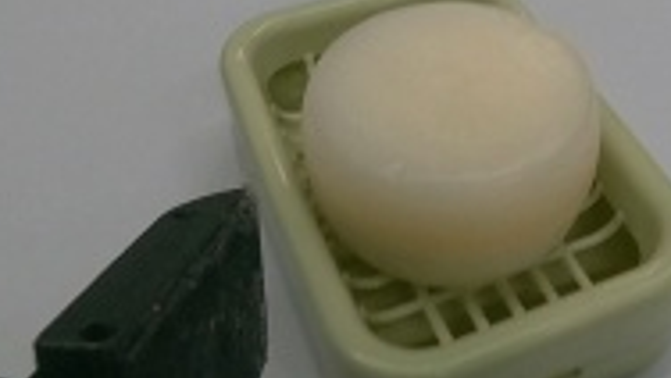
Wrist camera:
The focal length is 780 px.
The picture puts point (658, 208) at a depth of 162 mm.
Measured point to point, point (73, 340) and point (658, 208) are 132 mm apart.
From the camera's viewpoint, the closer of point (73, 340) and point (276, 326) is point (73, 340).
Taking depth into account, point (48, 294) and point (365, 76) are 97 mm apart.
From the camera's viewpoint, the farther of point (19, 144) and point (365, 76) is point (19, 144).
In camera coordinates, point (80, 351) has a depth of 68 mm.
